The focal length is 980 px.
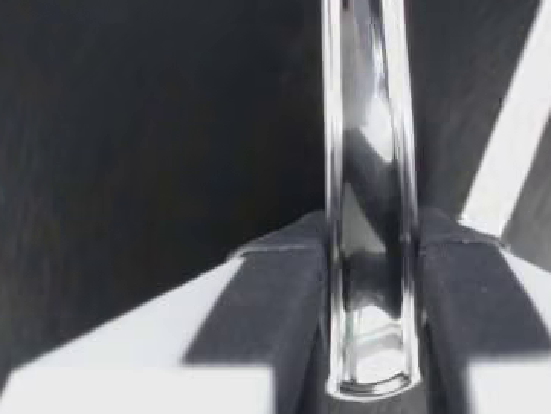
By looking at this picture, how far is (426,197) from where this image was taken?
0.598 feet

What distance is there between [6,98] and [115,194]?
2.5 cm

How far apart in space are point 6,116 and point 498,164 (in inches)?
3.51

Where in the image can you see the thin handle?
[368,121]

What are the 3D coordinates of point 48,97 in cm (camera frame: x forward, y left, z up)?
(17.5, 3.9, 1.9)

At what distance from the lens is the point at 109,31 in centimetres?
17.4

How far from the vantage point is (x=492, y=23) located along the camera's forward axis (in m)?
0.178

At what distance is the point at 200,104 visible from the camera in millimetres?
176

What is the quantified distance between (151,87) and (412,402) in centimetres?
7.6

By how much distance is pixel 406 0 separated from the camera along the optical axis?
17.6 cm

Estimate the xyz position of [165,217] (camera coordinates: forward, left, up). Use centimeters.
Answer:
(17.9, 2.0, -0.2)

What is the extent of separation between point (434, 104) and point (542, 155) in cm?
2.3

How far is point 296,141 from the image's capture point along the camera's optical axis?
17.8 centimetres

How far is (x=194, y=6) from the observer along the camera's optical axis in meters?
0.174

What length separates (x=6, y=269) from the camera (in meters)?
0.179
